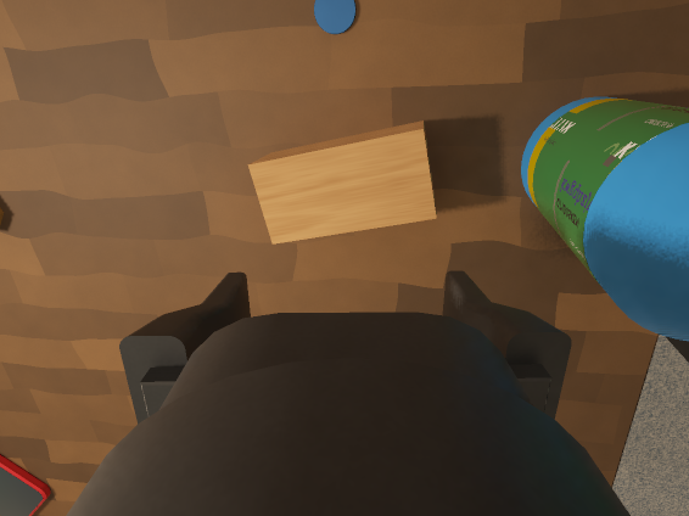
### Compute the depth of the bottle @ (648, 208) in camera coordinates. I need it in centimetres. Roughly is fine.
About 10 cm

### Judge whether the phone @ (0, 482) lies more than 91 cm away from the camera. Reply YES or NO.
NO

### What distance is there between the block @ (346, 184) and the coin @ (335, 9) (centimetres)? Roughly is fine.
About 8 cm

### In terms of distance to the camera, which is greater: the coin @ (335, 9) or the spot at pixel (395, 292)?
The spot at pixel (395, 292)

